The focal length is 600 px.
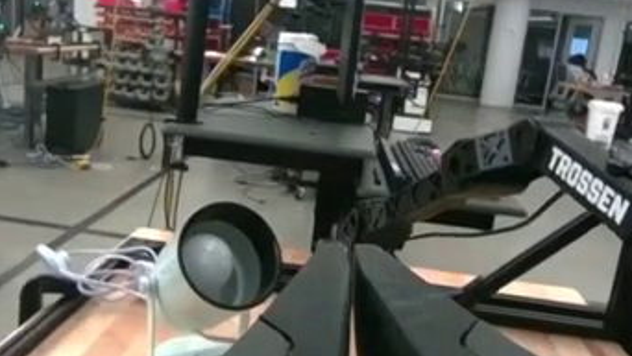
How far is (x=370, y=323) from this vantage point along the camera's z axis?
0.289 ft

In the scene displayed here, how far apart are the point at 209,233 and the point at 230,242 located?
22mm

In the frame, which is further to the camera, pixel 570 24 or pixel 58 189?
pixel 570 24

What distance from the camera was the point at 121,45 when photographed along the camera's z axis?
4329 millimetres

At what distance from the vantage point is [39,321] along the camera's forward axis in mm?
658

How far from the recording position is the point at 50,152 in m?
3.743

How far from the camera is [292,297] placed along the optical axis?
82 millimetres

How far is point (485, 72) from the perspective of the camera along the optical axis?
456.9 centimetres

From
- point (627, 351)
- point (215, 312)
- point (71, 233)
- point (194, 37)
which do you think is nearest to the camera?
point (215, 312)

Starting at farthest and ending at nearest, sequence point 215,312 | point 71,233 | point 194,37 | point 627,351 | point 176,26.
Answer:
point 176,26
point 71,233
point 194,37
point 627,351
point 215,312

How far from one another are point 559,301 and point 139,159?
337.4 centimetres

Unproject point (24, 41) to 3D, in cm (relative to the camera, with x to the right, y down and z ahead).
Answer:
(-184.5, -86.7, 370.9)

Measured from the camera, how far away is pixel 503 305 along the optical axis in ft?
2.759

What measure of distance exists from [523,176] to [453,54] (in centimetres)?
399.1

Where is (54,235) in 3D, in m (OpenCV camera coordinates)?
(-1.194, 0.261, 2.697)

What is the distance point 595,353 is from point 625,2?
171.25 inches

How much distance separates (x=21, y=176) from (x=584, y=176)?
135.80 inches

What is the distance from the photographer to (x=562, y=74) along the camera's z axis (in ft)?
14.743

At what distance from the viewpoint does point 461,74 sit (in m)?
4.622

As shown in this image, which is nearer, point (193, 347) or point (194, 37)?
point (193, 347)

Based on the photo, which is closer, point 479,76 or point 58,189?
point 58,189

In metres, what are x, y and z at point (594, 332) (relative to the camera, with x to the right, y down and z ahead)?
(0.369, 0.206, 0.807)

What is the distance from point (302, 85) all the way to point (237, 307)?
3.063 feet
